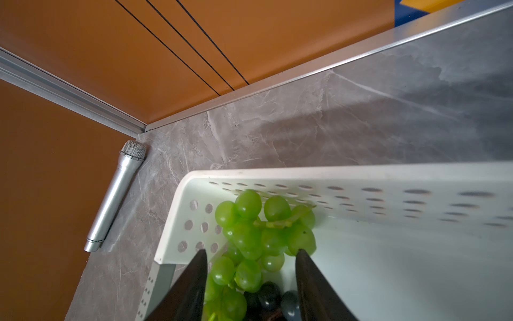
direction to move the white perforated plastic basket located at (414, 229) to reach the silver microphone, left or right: left
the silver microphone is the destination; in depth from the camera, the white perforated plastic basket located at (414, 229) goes farther
